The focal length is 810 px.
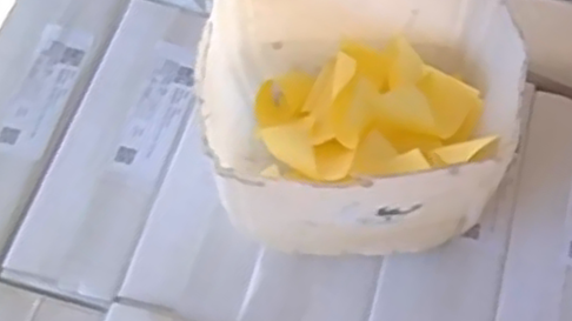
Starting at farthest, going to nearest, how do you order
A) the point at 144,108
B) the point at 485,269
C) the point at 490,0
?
the point at 144,108, the point at 485,269, the point at 490,0

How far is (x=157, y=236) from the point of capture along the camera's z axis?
2.434 feet

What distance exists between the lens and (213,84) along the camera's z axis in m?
0.745

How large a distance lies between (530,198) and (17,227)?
1.543 ft

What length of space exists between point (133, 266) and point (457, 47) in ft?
1.165

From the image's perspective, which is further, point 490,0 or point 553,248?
point 553,248

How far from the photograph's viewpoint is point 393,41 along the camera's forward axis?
2.344 ft

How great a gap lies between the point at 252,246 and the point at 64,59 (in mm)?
285

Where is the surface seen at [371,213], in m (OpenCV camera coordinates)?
(0.065, 0.040, 0.607)

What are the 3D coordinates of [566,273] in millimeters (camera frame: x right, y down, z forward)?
(251, 101, 699)

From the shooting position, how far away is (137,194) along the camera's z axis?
2.508ft

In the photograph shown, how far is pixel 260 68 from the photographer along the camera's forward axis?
0.766m

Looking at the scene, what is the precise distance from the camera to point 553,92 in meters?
0.793

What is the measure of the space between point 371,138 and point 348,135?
1.27 inches

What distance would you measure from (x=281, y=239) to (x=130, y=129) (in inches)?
8.46

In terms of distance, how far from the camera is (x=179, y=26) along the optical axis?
2.804ft

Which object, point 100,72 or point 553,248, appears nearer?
point 553,248

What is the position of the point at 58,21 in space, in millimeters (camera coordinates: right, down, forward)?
(-229, -141, 857)

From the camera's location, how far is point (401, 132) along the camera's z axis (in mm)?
691

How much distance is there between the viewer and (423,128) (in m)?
0.691

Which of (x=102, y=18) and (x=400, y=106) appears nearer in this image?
(x=400, y=106)

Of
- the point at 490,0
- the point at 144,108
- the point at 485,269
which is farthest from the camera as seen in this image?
the point at 144,108

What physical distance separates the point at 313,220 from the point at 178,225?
0.165m
